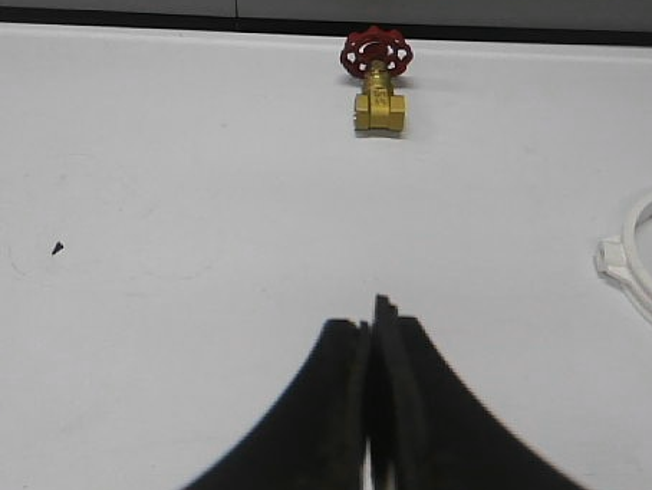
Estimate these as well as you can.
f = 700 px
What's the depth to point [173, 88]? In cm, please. Estimated at 51.0 centimetres.
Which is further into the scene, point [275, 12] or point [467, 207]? Looks like point [275, 12].
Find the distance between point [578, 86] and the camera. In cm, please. Somewhere near 52.8 centimetres.
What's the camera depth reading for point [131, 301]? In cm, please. Looks like 38.7 centimetres.
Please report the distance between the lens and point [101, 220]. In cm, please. 42.4 centimetres, roughly.
